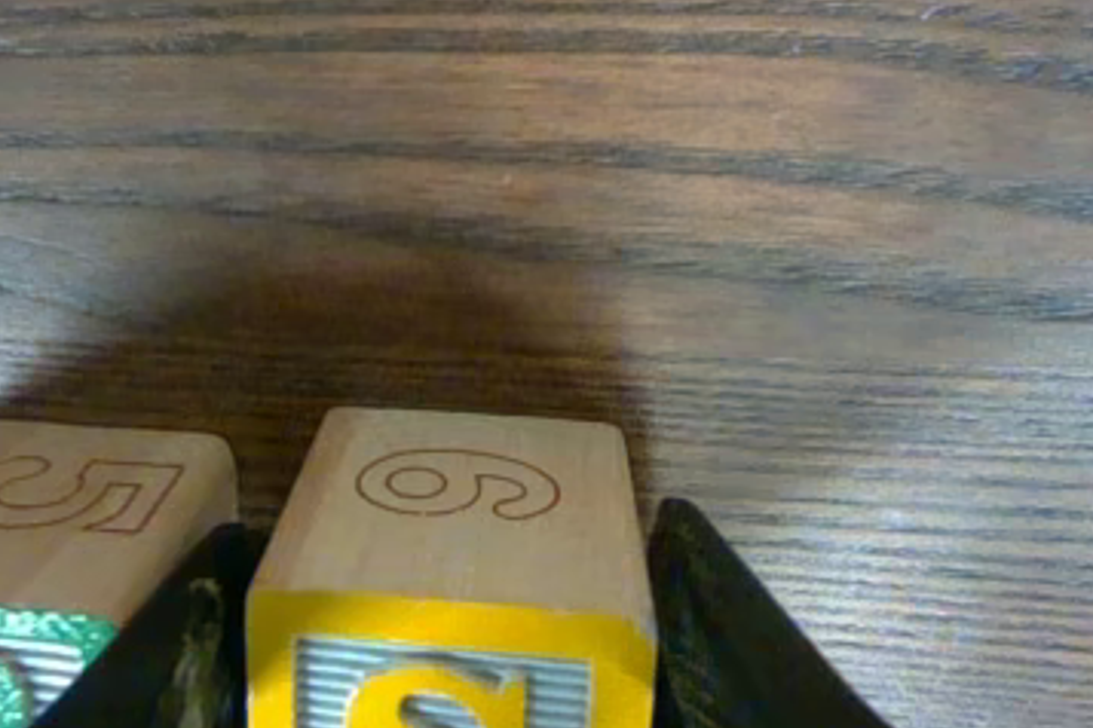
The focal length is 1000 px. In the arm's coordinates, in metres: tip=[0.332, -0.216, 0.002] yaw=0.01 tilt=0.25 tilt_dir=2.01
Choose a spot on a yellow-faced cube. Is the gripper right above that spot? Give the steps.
Yellow-faced cube: at (448, 594)
Where the gripper would land: (417, 576)
Error right in the image ~ 0.005 m
Error up in the image ~ 0.012 m
Image right, in the arm's axes = (cos(yaw), sin(yaw)) = (cos(0.01), sin(0.01)) = (1.000, 0.010)
Image up, in the arm's axes = (-sin(yaw), cos(yaw)) = (-0.010, 1.000)
Move = error right * image right + error up * image up = 0.005 * (1.000, 0.010) + 0.012 * (-0.010, 1.000) = (0.005, 0.012) m
Goal = tip + move = (0.332, -0.216) + (0.005, 0.012) = (0.337, -0.204) m
Length of the move = sqrt(0.005**2 + 0.012**2) = 0.013 m
Lined up (within 0.02 m)? 0.013 < 0.02, so yes
